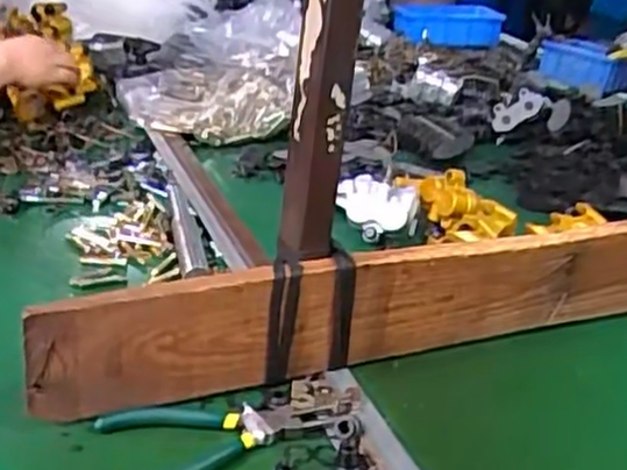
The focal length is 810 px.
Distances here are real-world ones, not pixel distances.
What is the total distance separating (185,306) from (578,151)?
71.5 cm

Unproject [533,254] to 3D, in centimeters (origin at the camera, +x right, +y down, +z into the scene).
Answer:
(17.6, 1.5, 64.7)

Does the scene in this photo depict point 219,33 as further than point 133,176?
Yes

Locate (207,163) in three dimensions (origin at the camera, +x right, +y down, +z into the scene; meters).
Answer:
(-0.124, -0.084, 0.944)

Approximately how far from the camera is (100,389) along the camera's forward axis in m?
0.525

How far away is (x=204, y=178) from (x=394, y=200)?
21.9 cm

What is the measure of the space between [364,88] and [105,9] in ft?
1.613

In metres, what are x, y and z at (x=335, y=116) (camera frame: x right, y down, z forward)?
(0.015, -0.078, 0.531)

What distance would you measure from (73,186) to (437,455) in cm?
48.5

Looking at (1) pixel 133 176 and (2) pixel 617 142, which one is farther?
(2) pixel 617 142

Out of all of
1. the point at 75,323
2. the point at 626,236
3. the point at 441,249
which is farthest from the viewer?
the point at 626,236

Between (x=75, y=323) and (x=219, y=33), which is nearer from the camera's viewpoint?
(x=75, y=323)

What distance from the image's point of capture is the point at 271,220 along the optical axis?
34.45 inches

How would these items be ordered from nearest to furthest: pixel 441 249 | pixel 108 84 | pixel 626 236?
1. pixel 441 249
2. pixel 626 236
3. pixel 108 84

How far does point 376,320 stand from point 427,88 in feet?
2.117

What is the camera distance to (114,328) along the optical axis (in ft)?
1.669

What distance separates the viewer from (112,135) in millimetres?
982

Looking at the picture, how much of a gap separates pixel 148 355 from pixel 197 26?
33.48 inches

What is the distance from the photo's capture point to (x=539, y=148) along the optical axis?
1.071 metres

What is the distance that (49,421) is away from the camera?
20.68 inches

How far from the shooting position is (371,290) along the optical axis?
0.592 m

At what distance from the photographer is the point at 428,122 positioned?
105.7cm

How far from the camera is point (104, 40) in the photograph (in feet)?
3.829
